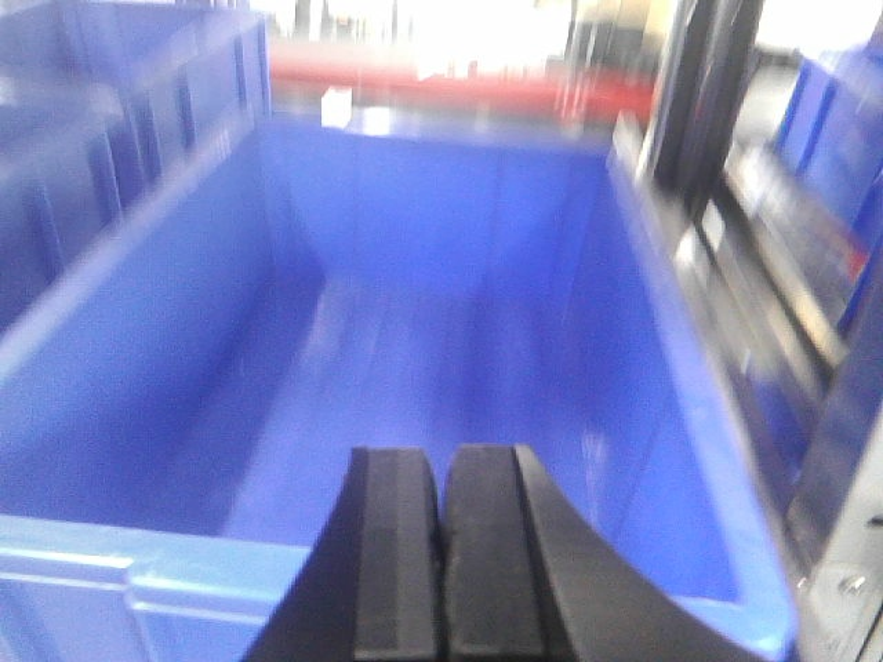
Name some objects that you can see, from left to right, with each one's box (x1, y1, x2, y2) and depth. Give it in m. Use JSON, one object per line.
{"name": "blue plastic bin", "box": [0, 119, 795, 662], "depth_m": 0.518}
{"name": "blue plastic bin", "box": [0, 0, 269, 207], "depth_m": 0.767}
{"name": "blue plastic bin", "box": [0, 77, 124, 335], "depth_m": 0.568}
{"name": "blue plastic bin", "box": [777, 50, 883, 251], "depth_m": 0.932}

